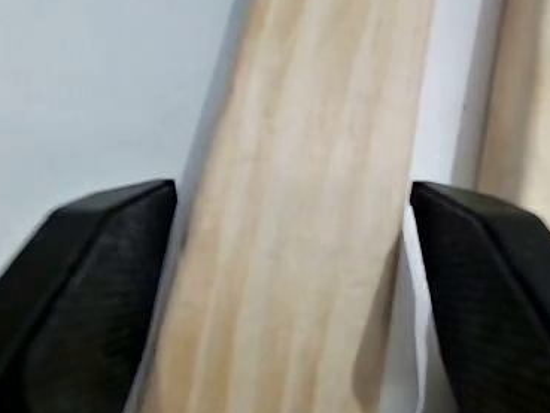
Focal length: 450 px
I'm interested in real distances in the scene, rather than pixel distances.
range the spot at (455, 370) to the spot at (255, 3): 0.082 m
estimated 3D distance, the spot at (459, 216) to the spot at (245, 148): 0.041 m
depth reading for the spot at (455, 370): 0.079 m
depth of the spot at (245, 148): 0.089 m
